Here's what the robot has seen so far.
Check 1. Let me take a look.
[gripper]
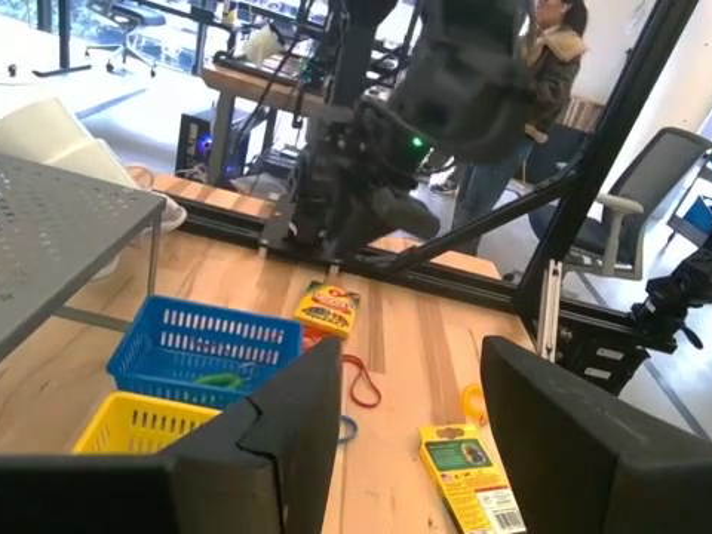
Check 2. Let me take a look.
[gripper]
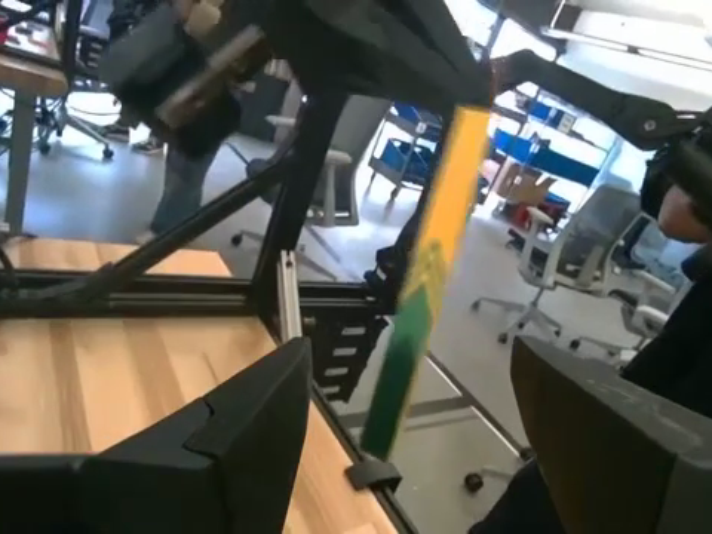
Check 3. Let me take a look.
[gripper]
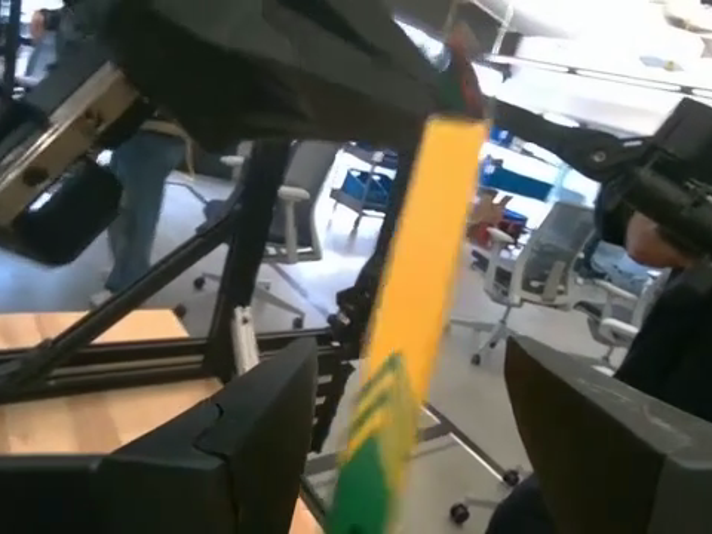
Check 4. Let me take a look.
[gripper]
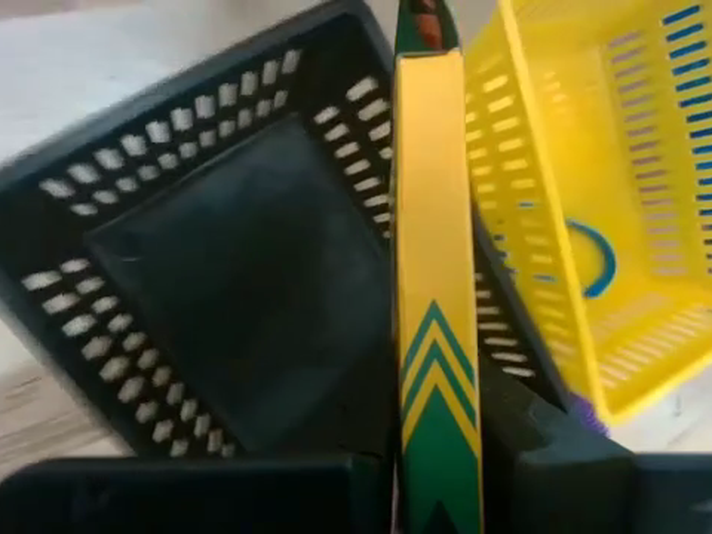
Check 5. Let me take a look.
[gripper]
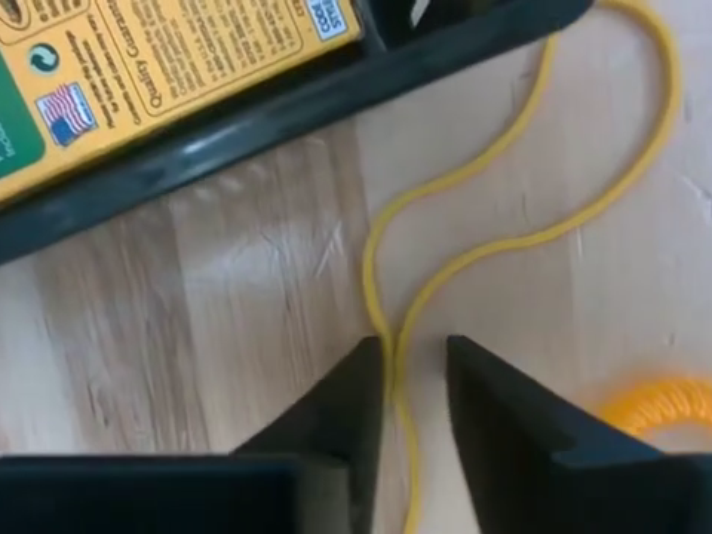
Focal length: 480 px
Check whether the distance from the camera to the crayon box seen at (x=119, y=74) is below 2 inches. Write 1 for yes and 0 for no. 0
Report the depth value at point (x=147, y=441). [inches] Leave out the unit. 4.3
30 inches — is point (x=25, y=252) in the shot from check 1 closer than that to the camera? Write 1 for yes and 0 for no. 1
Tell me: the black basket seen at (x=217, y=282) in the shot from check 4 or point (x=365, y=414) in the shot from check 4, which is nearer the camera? point (x=365, y=414) in the shot from check 4
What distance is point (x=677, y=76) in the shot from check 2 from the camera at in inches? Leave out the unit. 179.0
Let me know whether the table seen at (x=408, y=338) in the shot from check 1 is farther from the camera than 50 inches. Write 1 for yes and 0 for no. 0
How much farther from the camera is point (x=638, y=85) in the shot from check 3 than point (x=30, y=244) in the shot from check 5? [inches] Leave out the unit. 173.9
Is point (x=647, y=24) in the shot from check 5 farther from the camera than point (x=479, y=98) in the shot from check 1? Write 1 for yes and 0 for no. 0
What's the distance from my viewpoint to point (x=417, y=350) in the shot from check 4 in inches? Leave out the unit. 2.4
